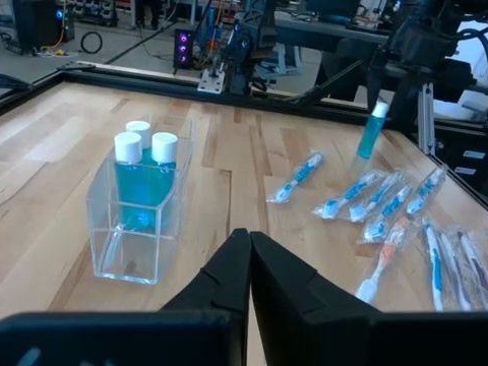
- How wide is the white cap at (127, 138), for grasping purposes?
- 0.021m
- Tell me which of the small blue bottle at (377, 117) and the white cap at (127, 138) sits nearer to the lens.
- The white cap
